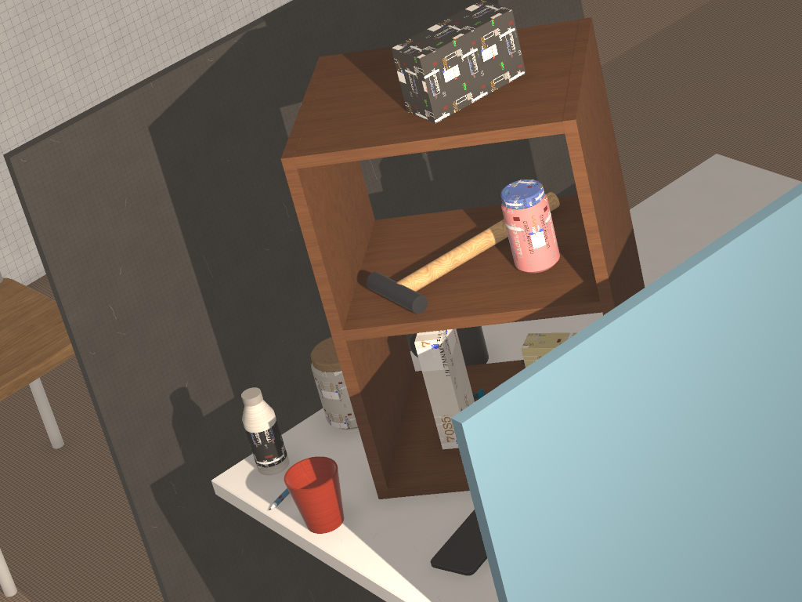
The depth of the box at x=459, y=60 is 9.5 ft.
Straight-line distance, pixel x=517, y=115 to pixel x=407, y=49: 0.5 ft.
Of the two, pixel x=252, y=283 and the jar at x=529, y=226, the farther is pixel x=252, y=283.
